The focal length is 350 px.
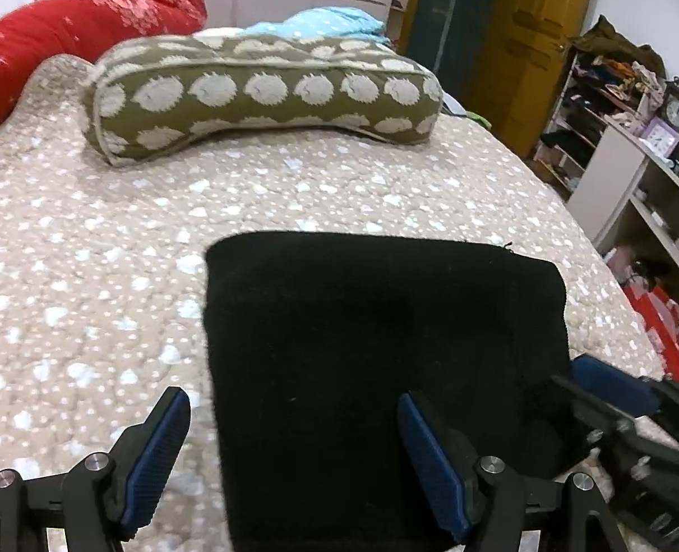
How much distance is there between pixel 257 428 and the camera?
0.106m

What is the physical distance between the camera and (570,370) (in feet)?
0.536

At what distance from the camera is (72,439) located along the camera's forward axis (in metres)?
0.116

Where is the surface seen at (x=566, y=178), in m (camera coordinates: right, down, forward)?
(1.494, -0.664, 1.842)

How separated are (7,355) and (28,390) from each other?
0.034 meters

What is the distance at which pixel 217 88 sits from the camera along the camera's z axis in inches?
10.79

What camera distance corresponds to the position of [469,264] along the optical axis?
18.0cm

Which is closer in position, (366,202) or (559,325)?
(559,325)

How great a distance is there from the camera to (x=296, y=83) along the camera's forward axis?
1.012 ft

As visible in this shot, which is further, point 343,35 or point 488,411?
point 343,35

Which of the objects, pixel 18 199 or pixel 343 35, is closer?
pixel 18 199

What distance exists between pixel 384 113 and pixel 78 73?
47.5cm

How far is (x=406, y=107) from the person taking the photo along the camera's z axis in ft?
1.174

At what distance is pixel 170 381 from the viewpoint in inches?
6.00

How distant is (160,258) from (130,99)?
165 mm

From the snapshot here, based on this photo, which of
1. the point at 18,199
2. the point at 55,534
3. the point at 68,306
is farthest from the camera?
the point at 18,199

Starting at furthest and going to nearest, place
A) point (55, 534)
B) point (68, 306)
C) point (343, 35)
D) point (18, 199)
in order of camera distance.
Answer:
point (343, 35) > point (18, 199) > point (68, 306) > point (55, 534)

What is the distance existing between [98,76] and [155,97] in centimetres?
7.0

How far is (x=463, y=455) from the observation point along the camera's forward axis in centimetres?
7.8

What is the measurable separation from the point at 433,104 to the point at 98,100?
0.360 m

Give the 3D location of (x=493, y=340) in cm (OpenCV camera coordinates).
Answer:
(8.1, 3.1, 16.5)

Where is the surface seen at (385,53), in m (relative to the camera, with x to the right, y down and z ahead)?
(0.070, -0.291, 0.382)

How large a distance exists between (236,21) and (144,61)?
6.032 feet
